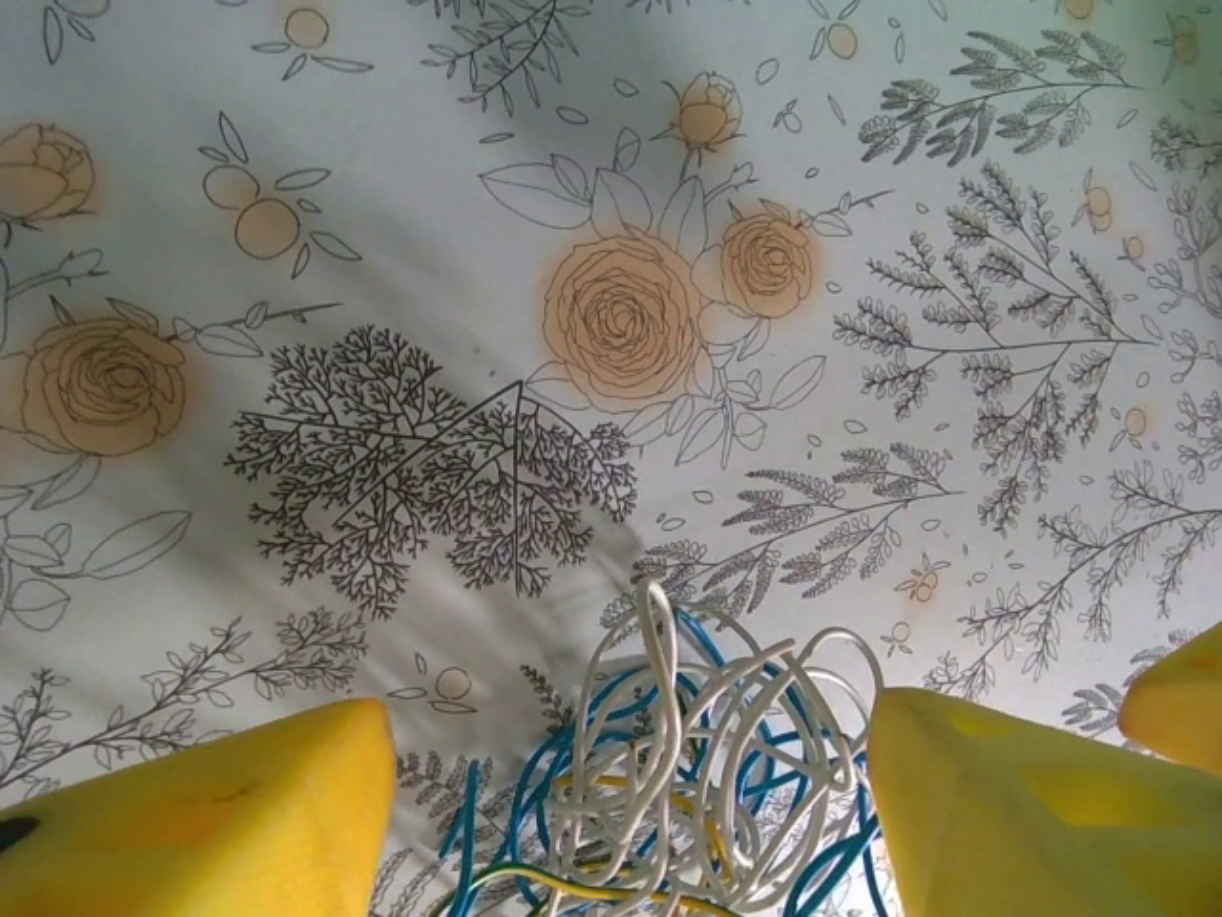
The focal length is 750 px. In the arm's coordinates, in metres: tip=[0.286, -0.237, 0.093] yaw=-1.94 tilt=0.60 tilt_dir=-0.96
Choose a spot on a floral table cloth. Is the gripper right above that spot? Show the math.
Floral table cloth: at (430, 319)
Where the gripper would land: (506, 627)
Error right in the picture ≈ -0.017 m
Error up in the picture ≈ 0.068 m
Picture right, in the arm's axes = (cos(yaw), sin(yaw)) = (cos(-1.94), sin(-1.94)) = (-0.361, -0.933)
Picture up, in the arm's axes = (-sin(yaw), cos(yaw)) = (0.933, -0.361)
Move = error right · picture right + error up · picture up = -0.017 · (-0.361, -0.933) + 0.068 · (0.933, -0.361) = (0.070, -0.009) m
New position = tip + move = (0.286, -0.237) + (0.070, -0.009) = (0.356, -0.246) m
Distance to move = √(0.070² + (-0.009)²) = 0.071 m
Lined up (within 0.02 m)? 0.071 ≥ 0.02, so no
